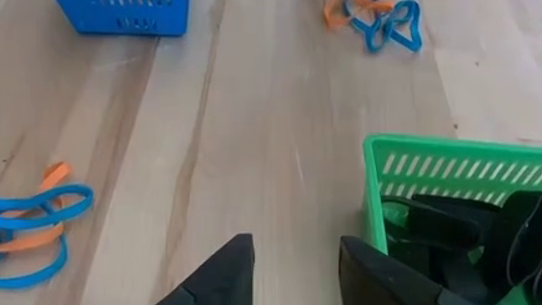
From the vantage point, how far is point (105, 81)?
0.30m

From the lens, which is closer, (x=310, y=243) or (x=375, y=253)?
(x=375, y=253)

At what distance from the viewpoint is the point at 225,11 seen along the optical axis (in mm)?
370

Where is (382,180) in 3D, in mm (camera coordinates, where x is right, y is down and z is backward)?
(66, 17, -239)

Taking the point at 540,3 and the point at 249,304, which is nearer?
the point at 249,304

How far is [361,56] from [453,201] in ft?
0.52

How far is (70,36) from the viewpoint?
330mm

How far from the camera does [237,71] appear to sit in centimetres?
32.3

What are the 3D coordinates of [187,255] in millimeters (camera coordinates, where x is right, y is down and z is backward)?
(-47, 59, -225)

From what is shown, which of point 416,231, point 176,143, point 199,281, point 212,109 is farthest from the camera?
point 212,109

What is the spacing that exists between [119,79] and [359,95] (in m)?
0.18

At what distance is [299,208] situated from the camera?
0.826 feet

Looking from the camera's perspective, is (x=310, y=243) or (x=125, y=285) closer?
(x=125, y=285)

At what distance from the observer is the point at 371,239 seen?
0.19m

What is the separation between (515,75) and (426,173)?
184 mm

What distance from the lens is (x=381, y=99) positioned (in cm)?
32.0

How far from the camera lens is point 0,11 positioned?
1.120 feet

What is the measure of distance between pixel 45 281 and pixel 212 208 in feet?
0.33

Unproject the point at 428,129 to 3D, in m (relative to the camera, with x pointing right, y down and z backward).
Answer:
(0.117, -0.017, -0.305)

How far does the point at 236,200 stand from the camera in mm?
251

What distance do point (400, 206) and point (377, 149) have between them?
46mm

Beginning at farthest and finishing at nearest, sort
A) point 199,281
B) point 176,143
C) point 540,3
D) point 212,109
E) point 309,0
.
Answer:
point 540,3 > point 309,0 > point 212,109 > point 176,143 > point 199,281

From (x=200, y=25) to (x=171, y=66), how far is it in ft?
0.19
